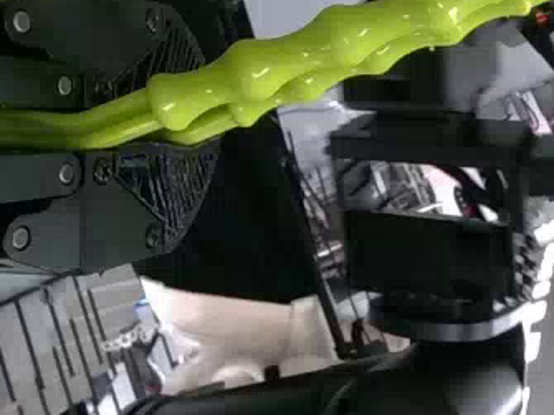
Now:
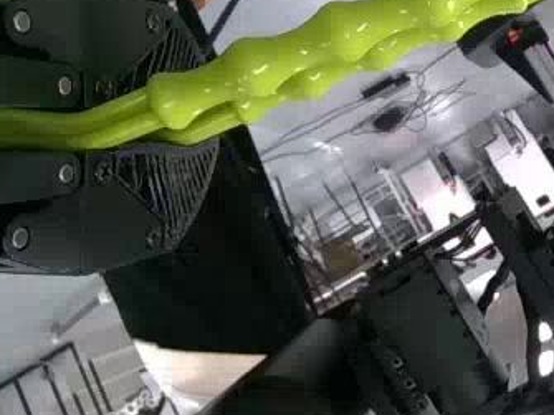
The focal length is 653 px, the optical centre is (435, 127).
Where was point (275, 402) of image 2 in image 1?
moved
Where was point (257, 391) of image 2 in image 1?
moved
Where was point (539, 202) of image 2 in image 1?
hidden
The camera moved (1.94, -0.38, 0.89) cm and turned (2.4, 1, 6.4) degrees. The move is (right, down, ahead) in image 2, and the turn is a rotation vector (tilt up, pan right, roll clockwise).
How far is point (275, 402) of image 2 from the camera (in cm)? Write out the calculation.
In image 1: it moved, so can't triangulate
Depth by eye ≈ 29.1 cm
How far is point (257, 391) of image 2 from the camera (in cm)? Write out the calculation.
In image 1: it moved, so can't triangulate
Depth by eye ≈ 29.4 cm
